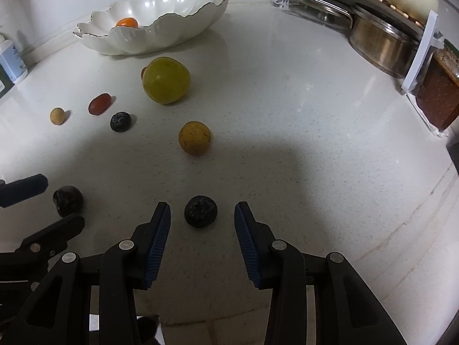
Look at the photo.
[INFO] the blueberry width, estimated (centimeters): 2.3
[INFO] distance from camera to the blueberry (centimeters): 12.7
